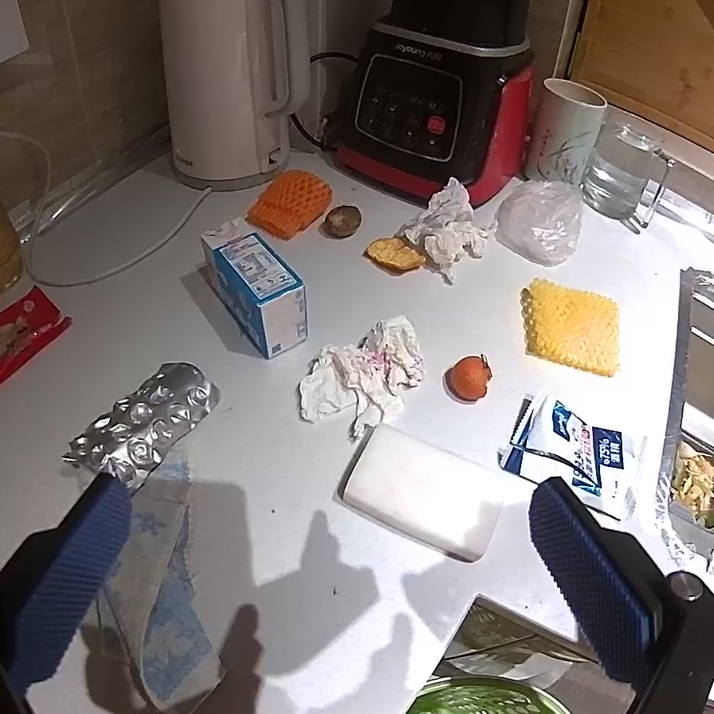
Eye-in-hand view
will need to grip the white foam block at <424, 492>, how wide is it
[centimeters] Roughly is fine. That'd be about 6 cm.
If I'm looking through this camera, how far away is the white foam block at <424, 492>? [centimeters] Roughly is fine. Close to 31 cm.
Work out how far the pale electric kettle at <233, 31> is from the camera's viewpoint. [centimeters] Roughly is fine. It's 41 cm away.
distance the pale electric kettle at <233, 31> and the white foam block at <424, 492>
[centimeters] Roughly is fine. Just about 45 cm.
